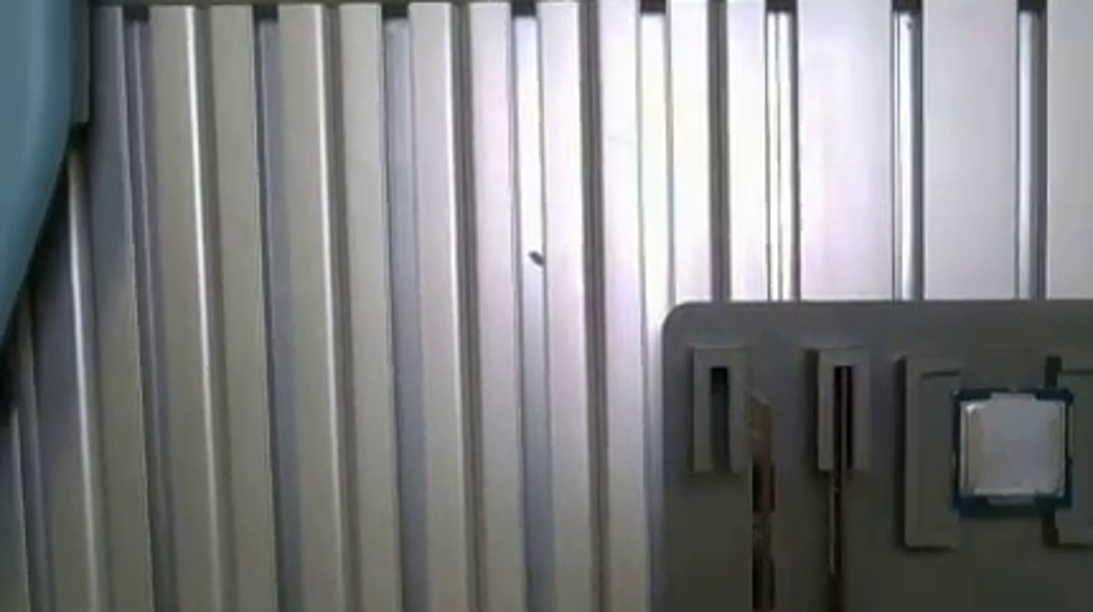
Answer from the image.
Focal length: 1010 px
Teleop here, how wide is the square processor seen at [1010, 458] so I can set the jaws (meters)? roughly 0.034 m
